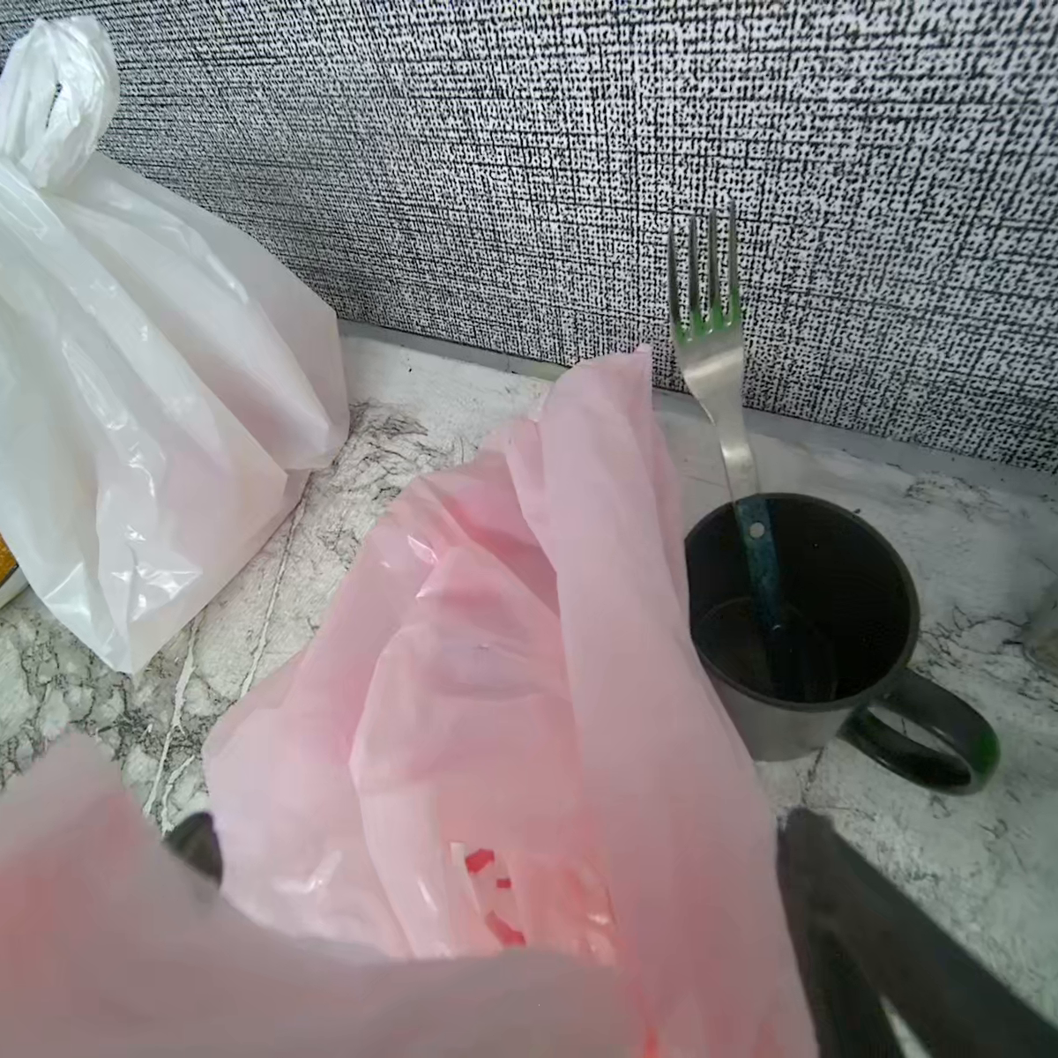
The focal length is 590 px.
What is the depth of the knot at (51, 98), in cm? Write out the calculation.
True span ~ 4.8 cm
Opposite edges: (1, 81), (111, 118)
Span in the image = sqrt((111 - 1)**2 + (118 - 81)**2) = 116 px
Depth = focal length * true span / span in the image = 590 * 4.8 / 116 = 24.4 cm
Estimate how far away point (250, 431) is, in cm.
37.0
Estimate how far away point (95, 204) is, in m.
0.286
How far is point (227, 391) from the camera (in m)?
0.349
